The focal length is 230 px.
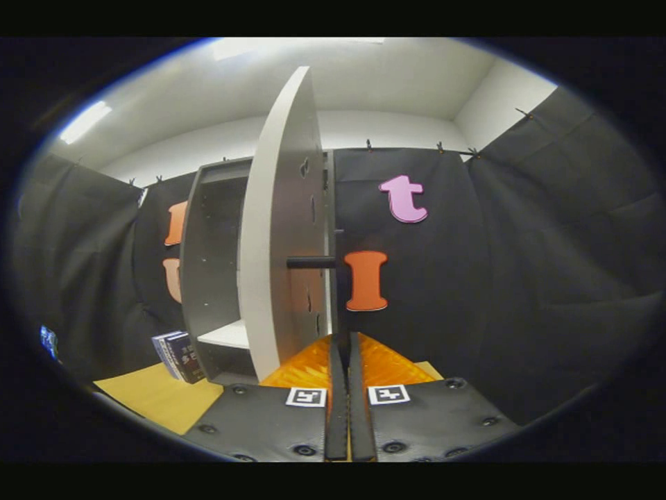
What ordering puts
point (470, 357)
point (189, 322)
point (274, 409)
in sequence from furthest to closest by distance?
point (470, 357) > point (189, 322) > point (274, 409)

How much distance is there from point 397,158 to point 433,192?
0.264 metres

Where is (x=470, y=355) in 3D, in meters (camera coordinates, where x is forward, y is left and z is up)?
(0.819, -0.651, -0.570)

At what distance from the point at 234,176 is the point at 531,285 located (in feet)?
3.843

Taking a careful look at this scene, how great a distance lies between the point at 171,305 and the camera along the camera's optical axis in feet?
3.108

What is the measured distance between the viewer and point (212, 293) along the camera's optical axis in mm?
634

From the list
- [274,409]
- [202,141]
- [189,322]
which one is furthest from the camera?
[202,141]

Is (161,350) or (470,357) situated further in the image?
(470,357)

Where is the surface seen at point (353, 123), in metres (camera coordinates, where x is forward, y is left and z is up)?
(1.748, -0.172, 1.314)

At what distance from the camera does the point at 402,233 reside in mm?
947

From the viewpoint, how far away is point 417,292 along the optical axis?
0.904 meters

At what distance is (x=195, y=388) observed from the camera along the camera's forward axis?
566 mm

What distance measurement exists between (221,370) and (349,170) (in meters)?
1.082

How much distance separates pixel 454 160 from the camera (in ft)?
3.296

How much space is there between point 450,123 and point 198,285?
2.718 meters

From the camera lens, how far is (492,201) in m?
0.898

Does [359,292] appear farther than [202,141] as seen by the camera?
No

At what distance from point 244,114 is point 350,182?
58.28 inches

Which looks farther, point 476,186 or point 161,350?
point 476,186

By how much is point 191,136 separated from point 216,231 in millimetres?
1715

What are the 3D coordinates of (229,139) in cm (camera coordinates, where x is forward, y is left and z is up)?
(156.5, 88.1, 107.3)

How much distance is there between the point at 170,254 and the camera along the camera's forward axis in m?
0.986

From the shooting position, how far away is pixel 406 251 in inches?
36.76
